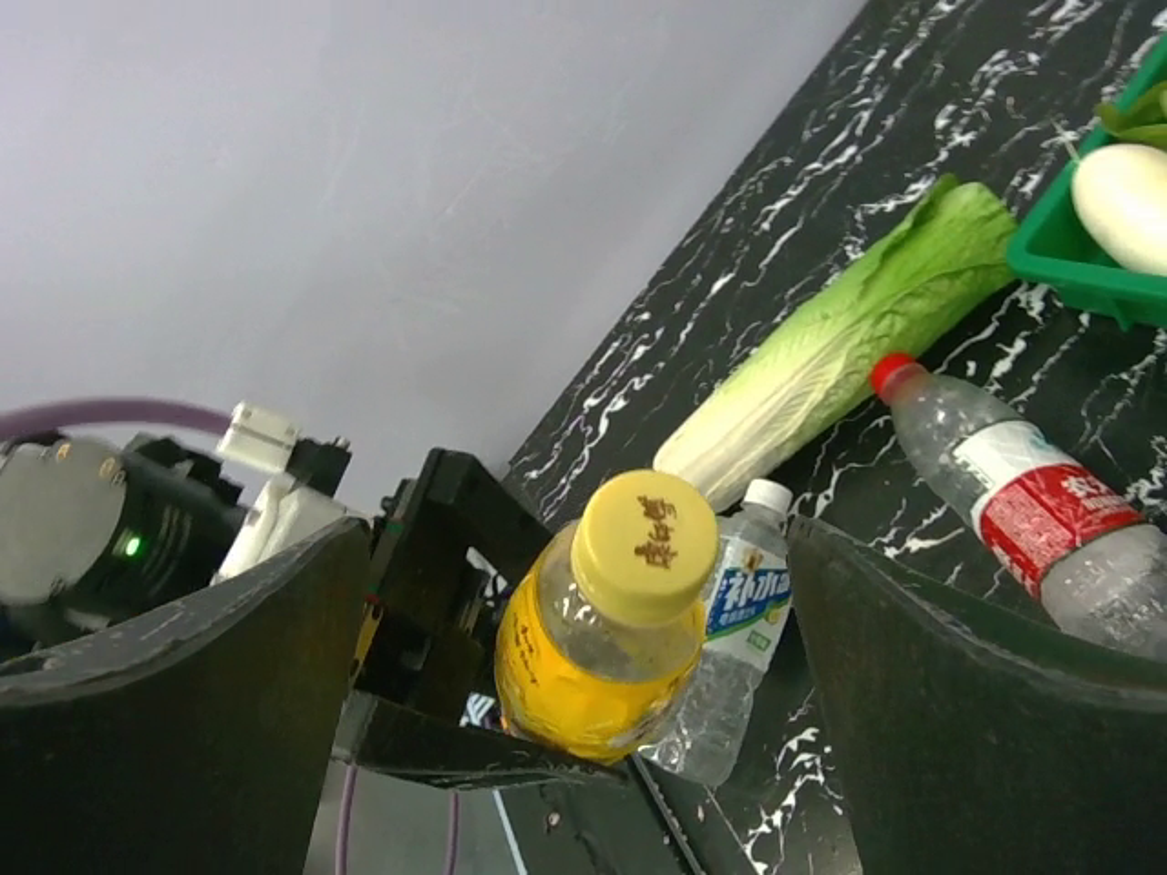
<question>To end up at the yellow cap seen at column 646, row 533, should the cabbage be nudged left or right?</question>
<answer>left</answer>
<question>The red label doesn't move. Which way, right or left, does the yellow cap seen at column 646, row 533 need to travel in the image to reach it?</question>
<answer>right</answer>
<question>Relative position in the image: is the red label right or left of the white cap seen at column 768, row 493?</question>
<answer>right</answer>
<question>With the yellow cap seen at column 646, row 533 as the goal, is the required motion of the bottle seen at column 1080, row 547 to the left or to the right in the image?</question>
<answer>left</answer>
<question>In the image, to move the red label to the cabbage, is the direction down or up?</question>
<answer>up</answer>
